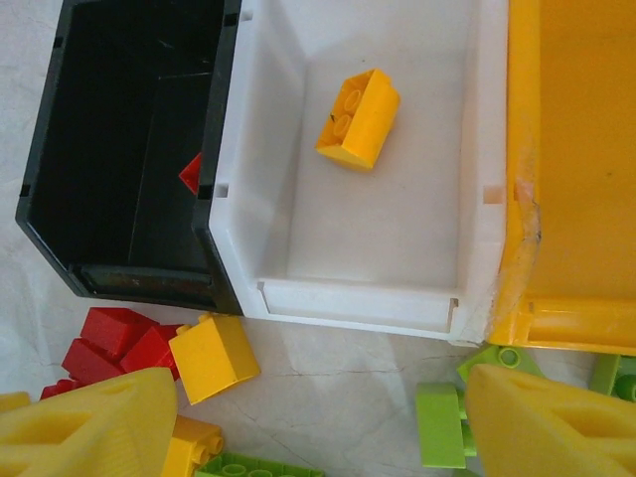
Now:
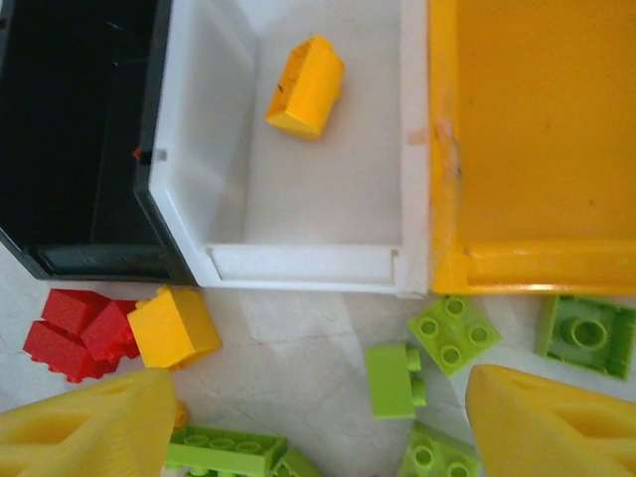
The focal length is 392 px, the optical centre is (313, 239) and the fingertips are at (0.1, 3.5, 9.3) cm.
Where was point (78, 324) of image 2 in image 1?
[118, 345]
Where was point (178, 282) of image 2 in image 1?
[223, 311]
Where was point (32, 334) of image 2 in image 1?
[71, 352]
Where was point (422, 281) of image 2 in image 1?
[480, 332]
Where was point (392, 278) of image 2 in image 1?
[447, 326]
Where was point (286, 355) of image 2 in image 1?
[327, 388]
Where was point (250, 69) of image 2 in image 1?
[300, 94]
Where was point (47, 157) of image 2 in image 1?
[93, 175]
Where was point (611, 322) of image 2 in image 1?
out of view
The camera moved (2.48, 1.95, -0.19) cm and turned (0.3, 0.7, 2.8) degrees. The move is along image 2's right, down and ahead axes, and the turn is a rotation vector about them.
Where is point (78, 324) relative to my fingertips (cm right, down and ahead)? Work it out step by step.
Match in image 1: (118, 345)
Lens distortion: small
With the camera's turn undone = (118, 345) rotated by (-0.3, -0.7, -2.8) degrees = (117, 357)
Disparity in x = 117 - 78 = 39 px
Pixels from centre = 117 - 313 = -196 px
Depth = (focal length * move right - pixels from centre * move ahead) / disparity = (392 * 2.48 - (-196) * (-0.19)) / 39 = (972.16 - 37.24) / 39 = 934.92 / 39 = 24.0 cm
Right of the camera ≈ -14.6 cm
Down from the camera ≈ 5.2 cm
Offset = (right, down, depth) - fingertips = (-14.6, 5.2, 24.0) - (0.1, 3.5, 9.3) = (-14.7, 1.7, 14.7) cm
Between the fingers? no
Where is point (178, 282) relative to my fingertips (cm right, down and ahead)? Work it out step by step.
Match in image 1: (223, 311)
Lens distortion: small
With the camera's turn undone = (223, 311) rotated by (-0.3, -0.7, -2.8) degrees = (222, 318)
Disparity in x = 222 - 178 = 44 px
Pixels from centre = 222 - 313 = -91 px
Depth = (focal length * move right - pixels from centre * move ahead) / disparity = (392 * 2.48 - (-91) * (-0.19)) / 44 = (972.16 - 17.29) / 44 = 954.87 / 44 = 21.7 cm
Right of the camera = (x - centre x) * depth / focal length = (178 - 313) * 21.7 / 392 = -7.5 cm
Down from the camera = (y - centre y) * depth / focal length = (282 - 239) * 21.7 / 392 = 2.4 cm
Offset = (right, down, depth) - fingertips = (-7.5, 2.4, 21.7) - (0.1, 3.5, 9.3) = (-7.6, -1.1, 12.4) cm
Between the fingers? no
